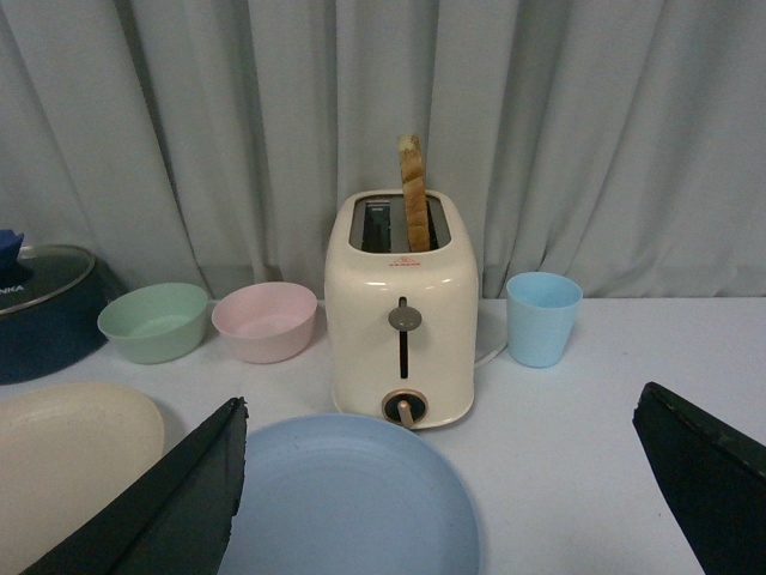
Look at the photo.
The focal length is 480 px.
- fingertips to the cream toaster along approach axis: 225 millimetres
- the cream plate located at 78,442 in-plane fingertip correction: Left 283 millimetres / down 259 millimetres
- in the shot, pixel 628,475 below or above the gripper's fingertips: Below
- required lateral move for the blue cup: Right
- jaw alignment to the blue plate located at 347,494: Left 37 millimetres / down 254 millimetres
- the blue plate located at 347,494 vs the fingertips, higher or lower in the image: Lower
